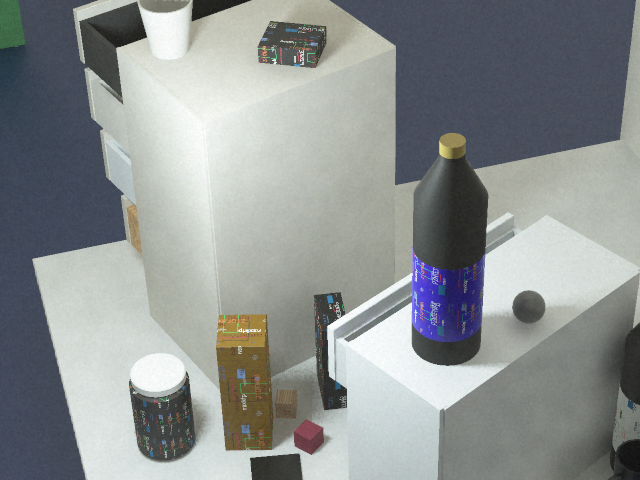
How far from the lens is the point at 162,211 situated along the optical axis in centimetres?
226.9

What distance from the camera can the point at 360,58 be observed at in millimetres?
2140

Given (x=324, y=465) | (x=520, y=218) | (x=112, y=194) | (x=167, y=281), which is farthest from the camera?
(x=112, y=194)

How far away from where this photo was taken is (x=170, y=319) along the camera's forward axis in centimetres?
241.9

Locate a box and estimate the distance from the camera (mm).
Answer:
(292, 44), 2121 mm

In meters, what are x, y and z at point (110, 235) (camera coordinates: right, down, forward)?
(-0.527, -0.011, 3.825)

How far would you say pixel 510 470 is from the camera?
2033 mm

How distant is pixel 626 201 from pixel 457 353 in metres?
0.92

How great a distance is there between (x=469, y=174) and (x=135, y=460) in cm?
77.0

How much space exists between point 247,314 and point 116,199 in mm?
1745

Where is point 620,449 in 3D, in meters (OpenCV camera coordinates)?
(0.416, 0.290, 2.104)

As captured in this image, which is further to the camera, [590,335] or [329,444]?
[329,444]

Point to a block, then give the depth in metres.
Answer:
(308,437), 2.223 metres

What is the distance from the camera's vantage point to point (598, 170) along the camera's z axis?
277.9cm

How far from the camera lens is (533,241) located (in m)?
2.09

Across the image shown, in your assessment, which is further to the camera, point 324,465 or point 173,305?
point 173,305

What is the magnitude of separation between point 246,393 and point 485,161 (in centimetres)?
198.2

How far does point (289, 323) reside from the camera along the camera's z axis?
233.1 centimetres

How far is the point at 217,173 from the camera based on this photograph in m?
2.08
